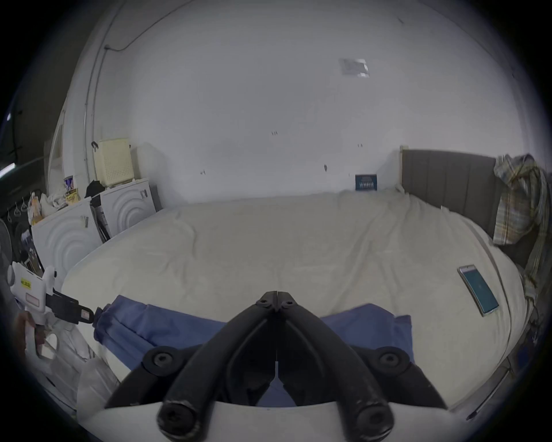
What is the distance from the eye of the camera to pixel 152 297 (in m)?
0.31

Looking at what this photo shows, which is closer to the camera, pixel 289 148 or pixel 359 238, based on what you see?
pixel 359 238

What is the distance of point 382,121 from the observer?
883 millimetres

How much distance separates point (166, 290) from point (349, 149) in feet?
4.11

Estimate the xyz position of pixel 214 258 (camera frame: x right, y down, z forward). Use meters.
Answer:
(-0.184, 0.113, 0.462)

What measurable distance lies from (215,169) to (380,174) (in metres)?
1.29

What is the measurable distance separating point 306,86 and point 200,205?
119.2cm

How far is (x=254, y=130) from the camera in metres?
1.08

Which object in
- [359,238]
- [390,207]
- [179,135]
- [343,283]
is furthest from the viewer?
[179,135]

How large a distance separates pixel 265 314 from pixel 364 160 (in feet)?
4.09

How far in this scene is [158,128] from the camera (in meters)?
1.17

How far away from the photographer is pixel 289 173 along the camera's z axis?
115.1cm

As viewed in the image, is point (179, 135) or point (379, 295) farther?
point (179, 135)

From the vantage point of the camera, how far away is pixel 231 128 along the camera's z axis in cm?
109.5

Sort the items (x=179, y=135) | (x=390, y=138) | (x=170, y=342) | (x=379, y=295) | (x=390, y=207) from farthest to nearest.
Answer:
(x=179, y=135) → (x=390, y=138) → (x=390, y=207) → (x=379, y=295) → (x=170, y=342)

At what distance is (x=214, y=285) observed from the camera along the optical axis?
35.8 centimetres

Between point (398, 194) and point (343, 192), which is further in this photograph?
point (343, 192)

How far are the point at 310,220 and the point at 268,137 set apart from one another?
0.77 m

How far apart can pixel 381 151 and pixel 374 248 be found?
0.96 m

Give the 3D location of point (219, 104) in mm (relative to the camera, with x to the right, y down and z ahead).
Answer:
(-445, -919, 1031)

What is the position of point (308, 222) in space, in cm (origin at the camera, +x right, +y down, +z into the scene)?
(13.0, 0.5, 63.7)

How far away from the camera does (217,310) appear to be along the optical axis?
284 mm

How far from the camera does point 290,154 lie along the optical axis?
110.3 centimetres
